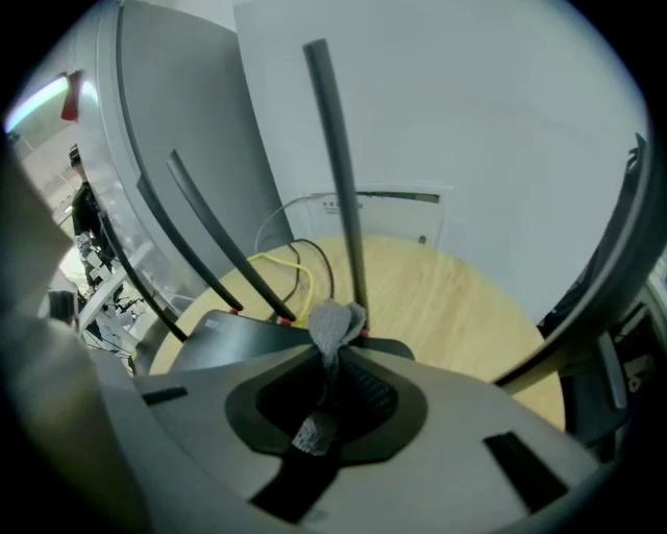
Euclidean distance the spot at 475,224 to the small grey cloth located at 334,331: 0.379 m
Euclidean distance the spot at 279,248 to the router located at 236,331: 0.240 m
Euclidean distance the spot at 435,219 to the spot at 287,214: 0.404 m
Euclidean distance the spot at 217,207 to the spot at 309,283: 0.371 m
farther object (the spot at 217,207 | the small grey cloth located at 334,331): The spot at 217,207
